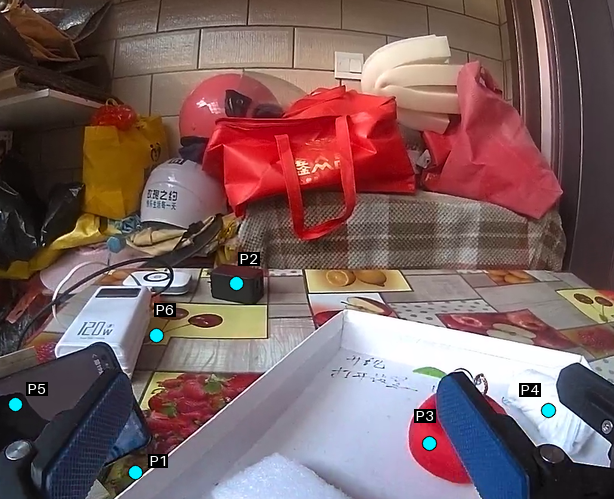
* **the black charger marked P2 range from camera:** 0.472 metres
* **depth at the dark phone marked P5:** 0.144 metres
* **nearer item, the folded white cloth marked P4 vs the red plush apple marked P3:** The red plush apple
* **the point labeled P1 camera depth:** 0.179 metres
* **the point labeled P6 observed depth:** 0.368 metres
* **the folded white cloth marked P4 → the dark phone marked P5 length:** 0.354 metres
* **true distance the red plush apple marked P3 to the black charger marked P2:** 0.339 metres
